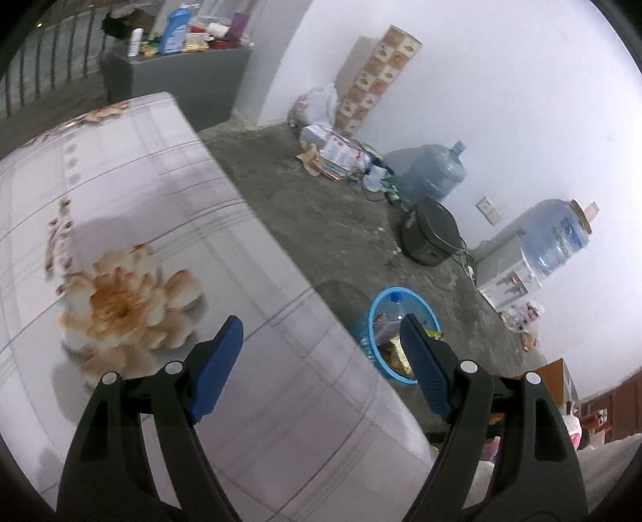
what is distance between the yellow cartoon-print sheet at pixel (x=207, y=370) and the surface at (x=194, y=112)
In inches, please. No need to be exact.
I can't tell, because I don't see any yellow cartoon-print sheet.
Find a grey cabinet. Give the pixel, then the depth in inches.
(x=177, y=76), 22 inches
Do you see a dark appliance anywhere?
Yes
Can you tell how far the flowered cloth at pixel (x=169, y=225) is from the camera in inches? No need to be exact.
~6 inches
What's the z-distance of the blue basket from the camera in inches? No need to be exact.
~21 inches
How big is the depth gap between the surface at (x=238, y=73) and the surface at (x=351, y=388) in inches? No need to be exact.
~26 inches
